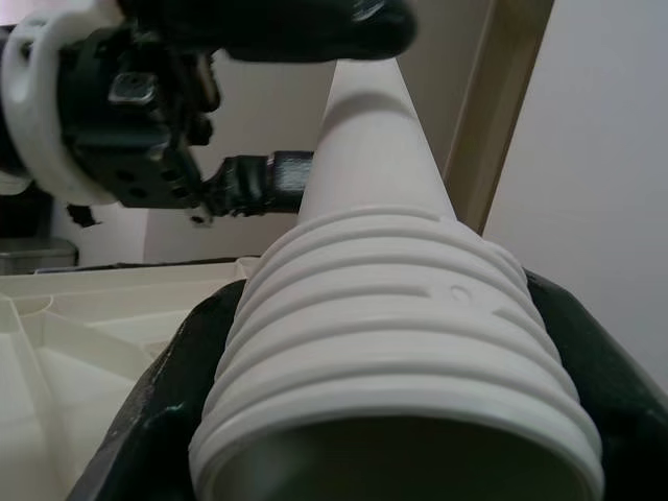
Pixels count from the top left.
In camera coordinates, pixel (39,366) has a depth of 335 mm.
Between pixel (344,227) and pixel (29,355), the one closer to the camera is pixel (344,227).
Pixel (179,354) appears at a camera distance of 65 mm.
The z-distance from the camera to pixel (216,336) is 68 mm.
